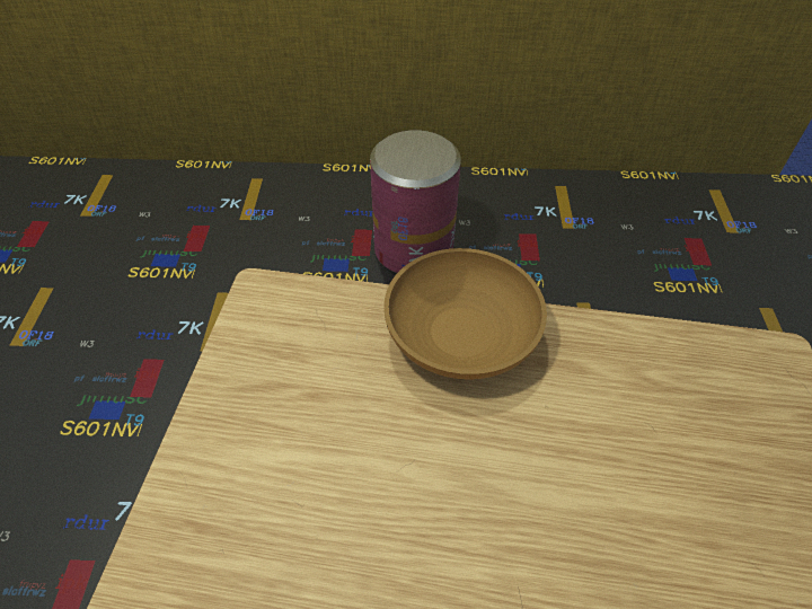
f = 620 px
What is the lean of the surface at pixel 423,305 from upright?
61 degrees
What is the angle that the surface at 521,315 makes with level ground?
39 degrees
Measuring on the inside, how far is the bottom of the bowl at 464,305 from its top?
34 mm
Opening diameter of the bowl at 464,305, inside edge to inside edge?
122 mm
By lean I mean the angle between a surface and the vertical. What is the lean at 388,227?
0 degrees
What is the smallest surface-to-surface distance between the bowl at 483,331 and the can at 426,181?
5 mm
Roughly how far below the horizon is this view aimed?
50 degrees
